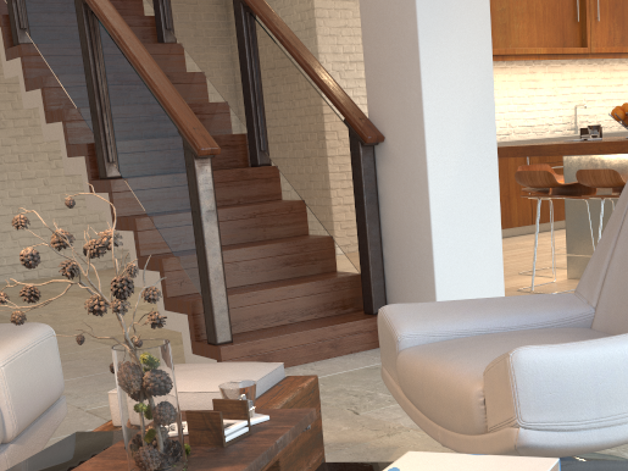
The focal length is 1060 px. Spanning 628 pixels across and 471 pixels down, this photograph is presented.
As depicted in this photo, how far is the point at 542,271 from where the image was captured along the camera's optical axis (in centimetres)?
774

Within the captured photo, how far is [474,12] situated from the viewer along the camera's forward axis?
5213 mm

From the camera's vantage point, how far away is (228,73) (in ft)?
21.2

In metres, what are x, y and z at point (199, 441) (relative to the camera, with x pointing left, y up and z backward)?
(0.26, -0.47, -2.42)

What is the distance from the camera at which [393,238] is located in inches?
212

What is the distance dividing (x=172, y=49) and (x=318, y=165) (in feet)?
5.48

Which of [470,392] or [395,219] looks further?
[395,219]

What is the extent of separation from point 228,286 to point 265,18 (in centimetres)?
147

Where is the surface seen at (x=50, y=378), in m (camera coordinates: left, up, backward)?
(0.86, -0.47, -3.56)

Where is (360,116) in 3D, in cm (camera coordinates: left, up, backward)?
(-24, 57, -541)

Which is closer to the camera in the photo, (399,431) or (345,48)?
(399,431)

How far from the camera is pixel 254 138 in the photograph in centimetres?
623

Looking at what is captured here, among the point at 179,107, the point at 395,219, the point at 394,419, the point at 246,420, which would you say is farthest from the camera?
the point at 395,219

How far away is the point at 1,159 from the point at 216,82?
13.1 feet

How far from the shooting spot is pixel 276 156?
6.12 m

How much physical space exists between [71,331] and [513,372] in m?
4.81

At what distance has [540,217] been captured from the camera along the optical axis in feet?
34.6

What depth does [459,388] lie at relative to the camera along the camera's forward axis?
2717mm

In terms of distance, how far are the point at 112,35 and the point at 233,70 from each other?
1.11 metres

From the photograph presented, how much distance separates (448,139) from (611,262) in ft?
6.56

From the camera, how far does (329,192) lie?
5710mm

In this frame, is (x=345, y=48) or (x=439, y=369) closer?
(x=439, y=369)

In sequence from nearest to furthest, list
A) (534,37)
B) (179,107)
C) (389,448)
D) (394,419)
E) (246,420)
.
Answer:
(246,420) < (389,448) < (394,419) < (179,107) < (534,37)
